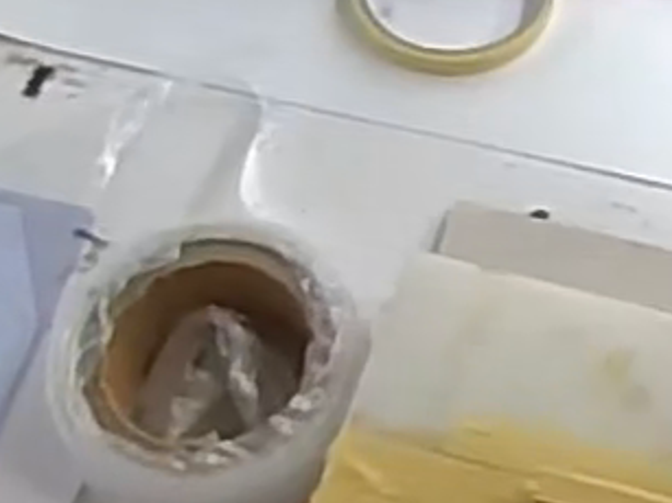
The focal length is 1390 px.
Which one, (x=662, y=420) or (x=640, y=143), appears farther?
(x=640, y=143)

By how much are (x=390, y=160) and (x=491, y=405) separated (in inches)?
6.02

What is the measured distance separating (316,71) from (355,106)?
0.02 meters

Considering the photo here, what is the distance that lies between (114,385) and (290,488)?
0.07m

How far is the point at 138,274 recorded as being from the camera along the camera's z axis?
477 millimetres

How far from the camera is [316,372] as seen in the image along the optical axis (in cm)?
45.5

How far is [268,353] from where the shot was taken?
48.5 centimetres

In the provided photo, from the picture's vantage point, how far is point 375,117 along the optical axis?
0.56 metres

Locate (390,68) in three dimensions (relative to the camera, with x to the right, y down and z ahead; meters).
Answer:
(0.022, -0.075, 0.570)

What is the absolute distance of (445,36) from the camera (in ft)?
1.89

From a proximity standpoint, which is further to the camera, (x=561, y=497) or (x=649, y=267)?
(x=649, y=267)

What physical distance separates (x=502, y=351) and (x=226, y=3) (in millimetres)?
231

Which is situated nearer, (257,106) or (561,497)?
(561,497)

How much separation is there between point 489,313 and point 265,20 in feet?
0.67

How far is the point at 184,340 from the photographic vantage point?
49.2 centimetres

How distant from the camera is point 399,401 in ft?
1.41

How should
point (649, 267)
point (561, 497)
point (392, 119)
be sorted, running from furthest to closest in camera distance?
point (392, 119)
point (649, 267)
point (561, 497)

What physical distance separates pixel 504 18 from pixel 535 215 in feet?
0.31

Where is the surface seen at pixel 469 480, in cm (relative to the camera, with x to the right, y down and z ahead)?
(3.9, 6.7, 41.2)

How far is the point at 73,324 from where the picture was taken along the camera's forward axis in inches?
18.38

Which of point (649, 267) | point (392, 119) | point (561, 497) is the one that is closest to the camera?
point (561, 497)

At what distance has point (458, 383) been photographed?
429mm

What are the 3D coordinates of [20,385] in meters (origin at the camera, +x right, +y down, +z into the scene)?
(-0.110, 0.047, 0.505)
